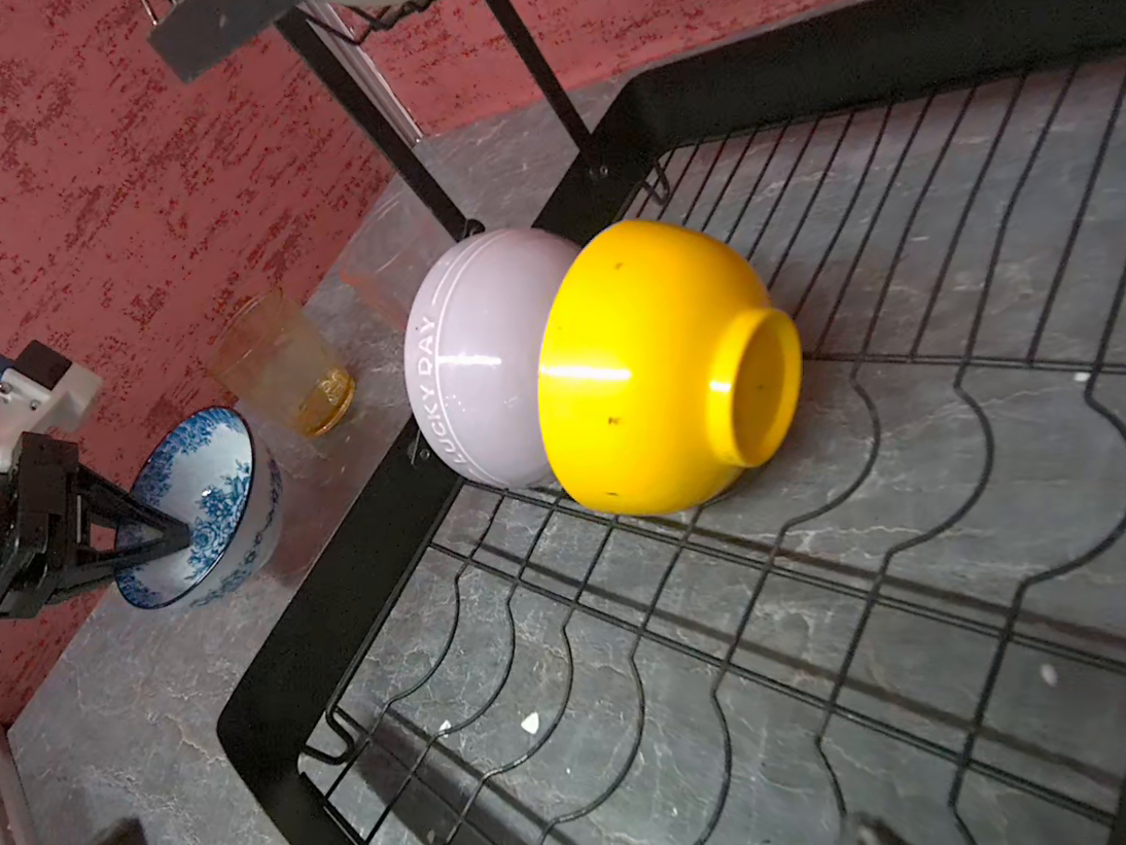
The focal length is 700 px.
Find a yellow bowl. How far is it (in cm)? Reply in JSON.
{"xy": [667, 349], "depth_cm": 22.9}
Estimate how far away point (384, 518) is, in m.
0.349
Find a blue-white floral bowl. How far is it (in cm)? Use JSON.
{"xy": [207, 478], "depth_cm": 44.6}
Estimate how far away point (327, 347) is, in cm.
54.7
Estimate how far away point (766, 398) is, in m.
0.249
